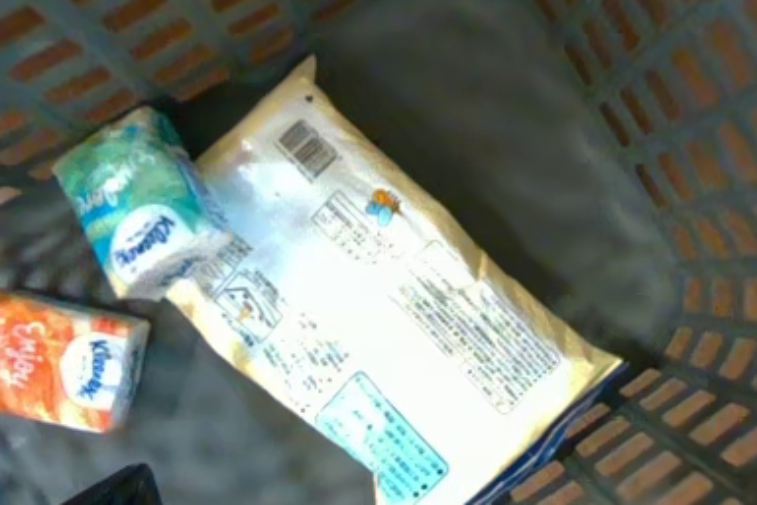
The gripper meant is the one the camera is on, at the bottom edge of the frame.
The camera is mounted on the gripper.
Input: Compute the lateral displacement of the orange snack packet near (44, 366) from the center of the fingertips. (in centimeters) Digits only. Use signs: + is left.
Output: 18.5
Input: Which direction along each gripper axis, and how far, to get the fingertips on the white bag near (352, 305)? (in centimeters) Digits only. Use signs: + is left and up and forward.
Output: 4.7, -7.0, 18.3
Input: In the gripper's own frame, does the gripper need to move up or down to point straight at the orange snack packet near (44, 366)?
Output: down
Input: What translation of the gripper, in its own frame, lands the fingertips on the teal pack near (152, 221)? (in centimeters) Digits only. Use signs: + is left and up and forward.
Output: 12.2, -2.2, 16.7
